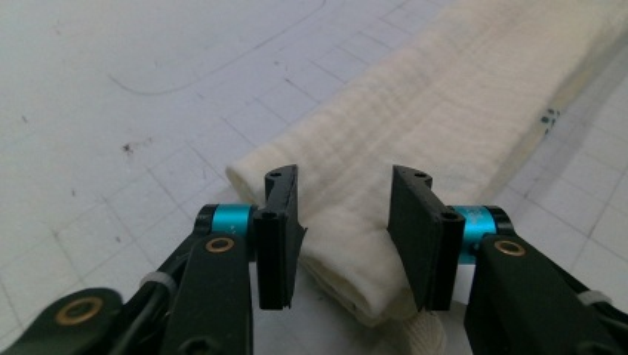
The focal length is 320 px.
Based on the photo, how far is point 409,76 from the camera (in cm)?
14.3

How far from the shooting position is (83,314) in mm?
52

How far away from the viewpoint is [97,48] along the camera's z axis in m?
0.182

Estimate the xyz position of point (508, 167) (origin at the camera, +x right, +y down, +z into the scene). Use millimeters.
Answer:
(75, -4, 123)

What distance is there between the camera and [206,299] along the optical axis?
5.5 cm

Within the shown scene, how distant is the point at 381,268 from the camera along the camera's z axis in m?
0.090

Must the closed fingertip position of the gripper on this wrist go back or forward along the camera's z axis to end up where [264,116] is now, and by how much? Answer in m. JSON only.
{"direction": "forward", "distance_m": 0.039}

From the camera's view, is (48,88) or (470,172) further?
(48,88)

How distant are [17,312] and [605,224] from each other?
0.687 ft

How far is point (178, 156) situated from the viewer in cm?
13.9

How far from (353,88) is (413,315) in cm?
9.0

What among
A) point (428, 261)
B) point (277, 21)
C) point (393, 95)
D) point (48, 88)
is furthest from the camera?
point (277, 21)

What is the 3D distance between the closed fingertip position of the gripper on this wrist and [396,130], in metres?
0.038

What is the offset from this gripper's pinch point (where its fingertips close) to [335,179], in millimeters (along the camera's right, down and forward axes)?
(-2, -7, 0)

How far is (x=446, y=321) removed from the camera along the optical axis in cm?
10.0

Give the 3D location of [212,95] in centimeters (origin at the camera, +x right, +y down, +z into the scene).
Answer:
(-5.1, -4.1, 16.0)

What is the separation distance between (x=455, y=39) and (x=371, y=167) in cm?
9.0

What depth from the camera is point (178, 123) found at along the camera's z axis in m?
0.150

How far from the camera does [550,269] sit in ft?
0.197

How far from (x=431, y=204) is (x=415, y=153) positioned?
0.047 meters

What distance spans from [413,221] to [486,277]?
0.072ft

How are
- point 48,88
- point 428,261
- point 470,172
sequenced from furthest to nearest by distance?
point 48,88, point 470,172, point 428,261

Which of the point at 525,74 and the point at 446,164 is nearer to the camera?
the point at 446,164

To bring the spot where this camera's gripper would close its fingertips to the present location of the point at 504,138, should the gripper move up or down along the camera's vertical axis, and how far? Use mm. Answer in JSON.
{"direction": "up", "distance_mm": 22}

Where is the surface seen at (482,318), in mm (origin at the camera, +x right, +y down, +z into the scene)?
(35, 29, 66)

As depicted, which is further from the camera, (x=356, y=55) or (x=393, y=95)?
(x=356, y=55)

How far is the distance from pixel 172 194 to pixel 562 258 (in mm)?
148
